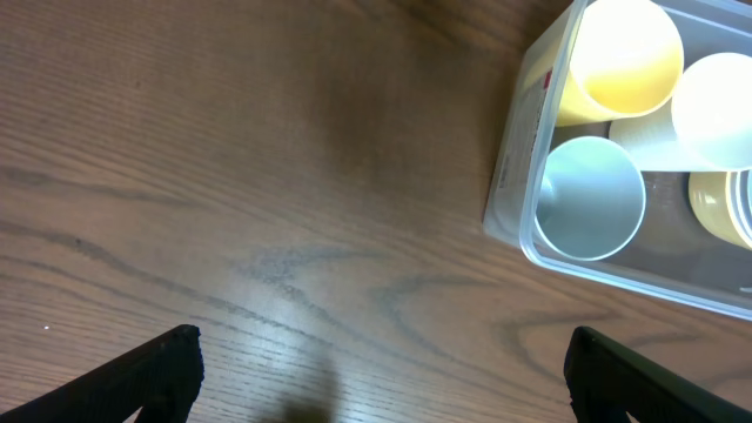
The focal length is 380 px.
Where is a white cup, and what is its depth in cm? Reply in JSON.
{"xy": [591, 203], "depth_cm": 27.4}
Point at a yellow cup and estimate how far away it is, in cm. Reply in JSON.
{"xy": [628, 53], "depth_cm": 25.4}
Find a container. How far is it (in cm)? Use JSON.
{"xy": [679, 266], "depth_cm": 33.5}
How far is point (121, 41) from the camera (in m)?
0.29
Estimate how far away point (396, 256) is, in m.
0.31
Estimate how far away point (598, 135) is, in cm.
32.0
